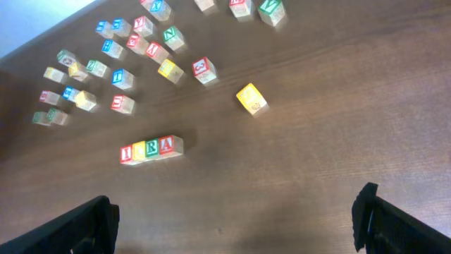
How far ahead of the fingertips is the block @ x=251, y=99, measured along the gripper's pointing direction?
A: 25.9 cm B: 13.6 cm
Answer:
A
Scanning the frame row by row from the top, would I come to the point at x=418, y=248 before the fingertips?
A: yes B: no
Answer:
B
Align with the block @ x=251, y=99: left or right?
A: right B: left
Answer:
A
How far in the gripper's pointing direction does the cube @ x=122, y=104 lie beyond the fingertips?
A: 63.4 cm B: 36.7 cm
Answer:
B
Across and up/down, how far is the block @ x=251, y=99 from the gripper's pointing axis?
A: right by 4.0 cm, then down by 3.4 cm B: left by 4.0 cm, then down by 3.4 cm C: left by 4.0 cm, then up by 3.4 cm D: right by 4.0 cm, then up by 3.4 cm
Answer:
A
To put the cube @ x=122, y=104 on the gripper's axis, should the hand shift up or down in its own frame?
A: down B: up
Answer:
A
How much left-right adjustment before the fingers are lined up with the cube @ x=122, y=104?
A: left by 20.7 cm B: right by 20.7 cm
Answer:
A
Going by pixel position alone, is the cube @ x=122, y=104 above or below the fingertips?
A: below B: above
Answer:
B
